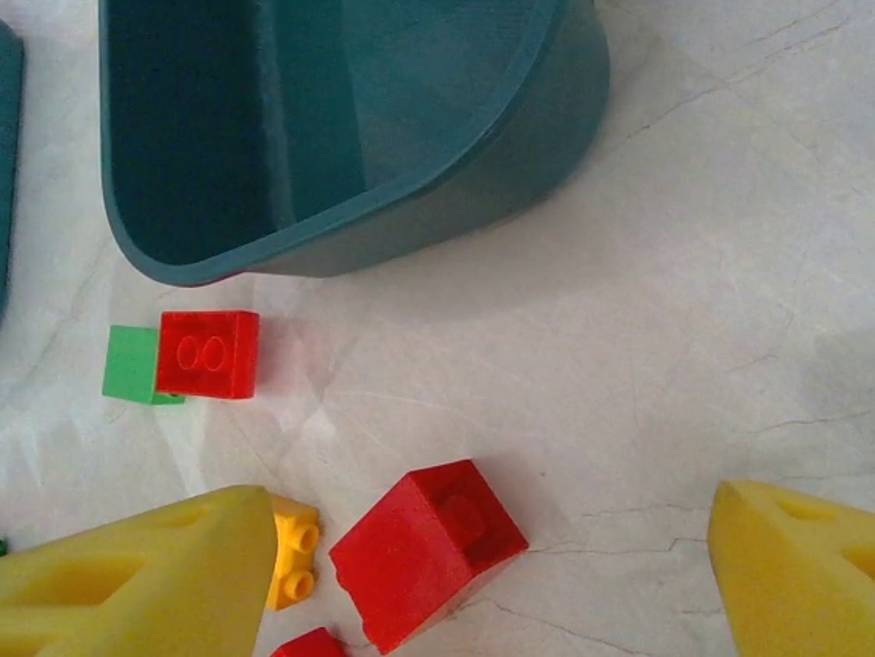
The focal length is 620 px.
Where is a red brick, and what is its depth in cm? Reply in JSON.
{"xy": [430, 548], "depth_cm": 15.7}
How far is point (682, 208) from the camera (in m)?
0.167
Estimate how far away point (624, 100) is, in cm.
18.0
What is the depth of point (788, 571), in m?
0.071
